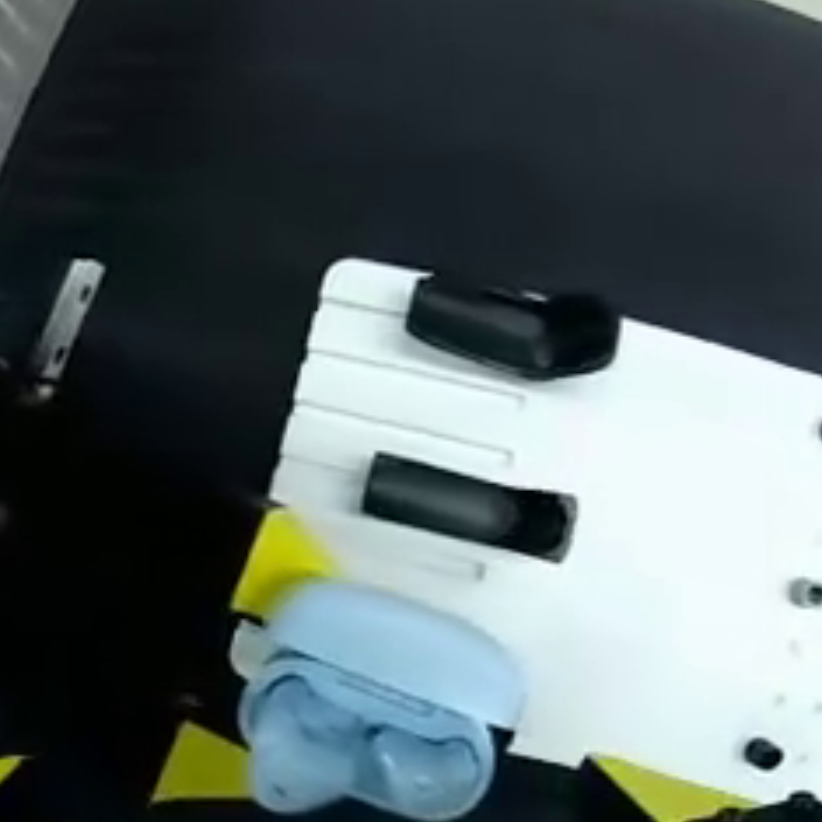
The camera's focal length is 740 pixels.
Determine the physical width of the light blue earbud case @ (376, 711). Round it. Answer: 5 cm.
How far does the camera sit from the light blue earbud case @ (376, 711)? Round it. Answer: 13 cm.
